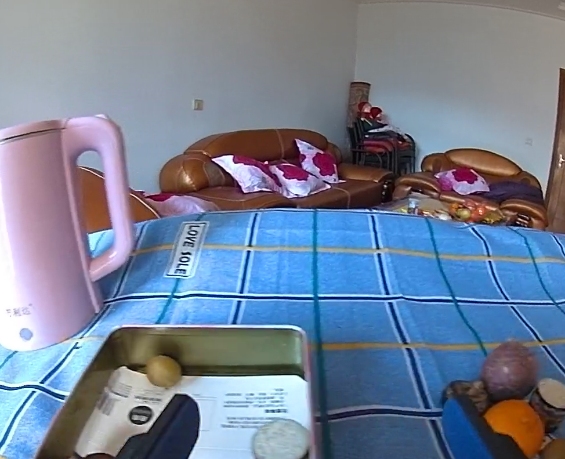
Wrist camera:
What is the distance between the spot at (415,407) and the spot at (286,38), measured point to point? Use centimetres.
Answer: 376.7cm.
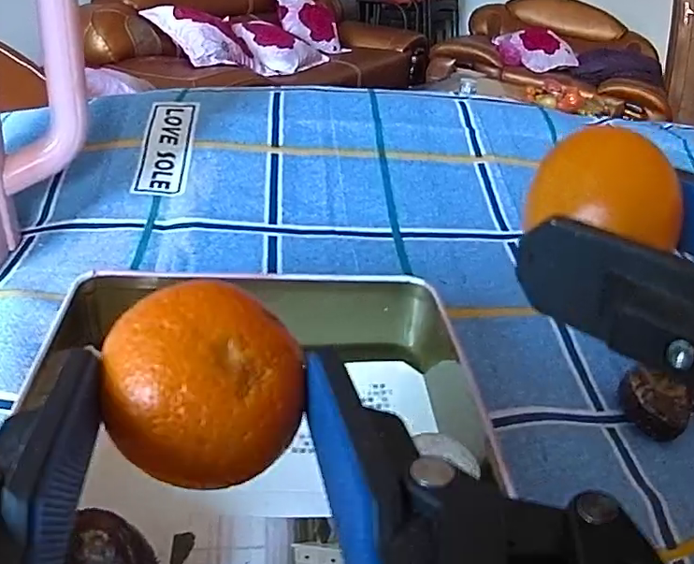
What is the distance between the spot at (621,498) and the spot at (323,414), measured point to point? Use centimetres.
Answer: 16.5cm.
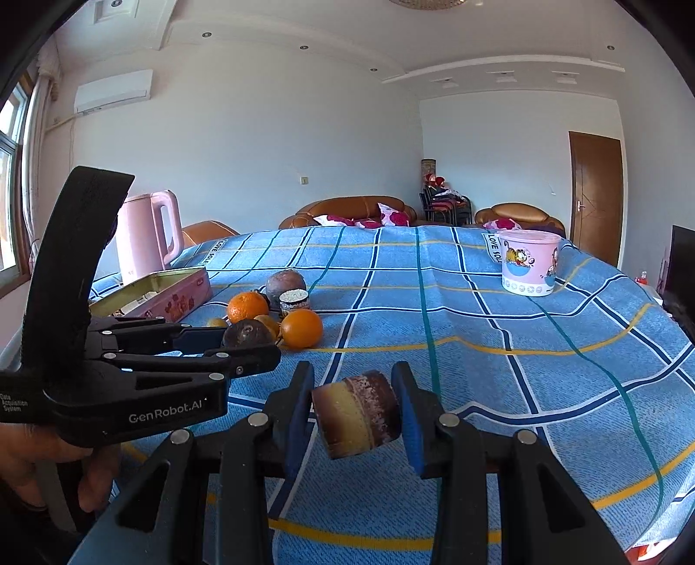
What is the distance between the spot at (188,183) and the spot at (389,115), measured point to point? Use centimetres.
Answer: 314.3cm.
